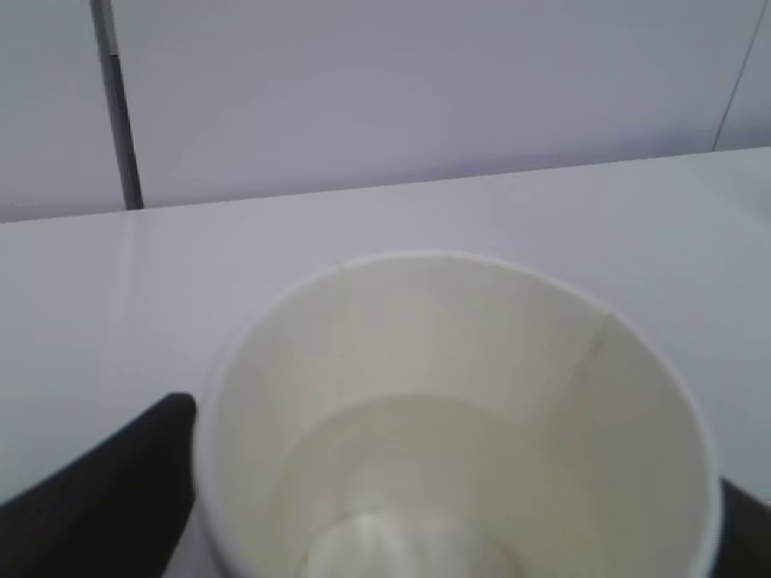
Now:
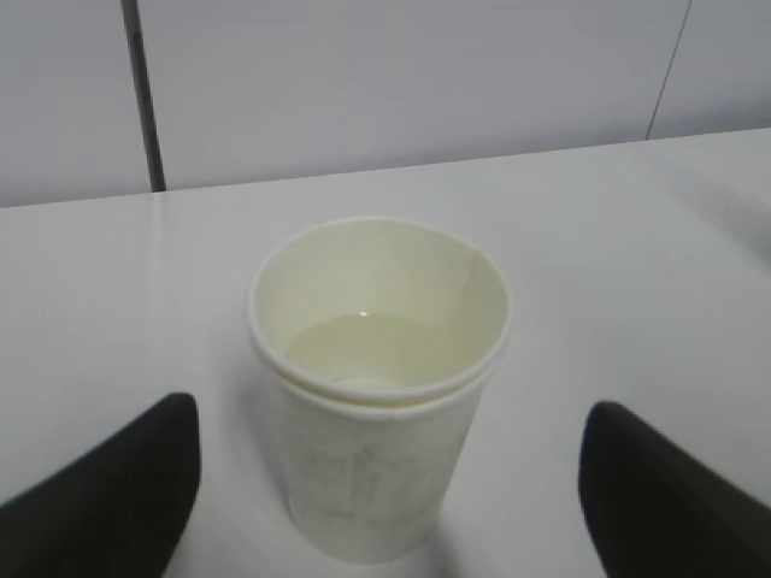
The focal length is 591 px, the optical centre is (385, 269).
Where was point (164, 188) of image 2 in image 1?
[141, 204]
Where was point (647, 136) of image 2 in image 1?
[714, 147]
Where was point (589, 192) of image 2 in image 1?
[661, 211]
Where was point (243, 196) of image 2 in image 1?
[238, 216]
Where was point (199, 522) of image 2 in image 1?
out of view
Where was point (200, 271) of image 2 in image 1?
[175, 315]
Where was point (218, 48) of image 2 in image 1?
[207, 32]
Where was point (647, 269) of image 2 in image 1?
[756, 311]
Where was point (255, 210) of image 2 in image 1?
[252, 233]
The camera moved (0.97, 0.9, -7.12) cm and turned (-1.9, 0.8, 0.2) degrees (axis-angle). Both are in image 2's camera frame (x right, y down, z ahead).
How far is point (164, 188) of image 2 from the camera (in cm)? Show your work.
Match in image 1: (141, 204)
Lens distortion: small
Without the rotation = (141, 204) rotated by (1.9, -0.8, -0.2) degrees = (130, 185)
Shift in x = 130 - 164 = -34 px
Pixels from centre = 130 - 385 = -255 px
Depth = (focal length × move right - pixels from centre × move ahead) / shift = (591 × 0.97 - (-255) × (-7.12)) / (-34) = (573.27 - 1815.6) / (-34) = -1242.33 / (-34) = 36.5 cm
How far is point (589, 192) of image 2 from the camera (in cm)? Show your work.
Match in image 1: (661, 211)
Lens distortion: small
Without the rotation = (661, 211) rotated by (1.9, -0.8, -0.2) degrees = (652, 191)
Shift in x = 652 - 589 = 63 px
Pixels from centre = 652 - 385 = 267 px
Depth = (focal length × move right - pixels from centre × move ahead) / shift = (591 × 0.97 - 267 × (-7.12)) / 63 = (573.27 - (-1901.04)) / 63 = 2474.31 / 63 = 39.3 cm
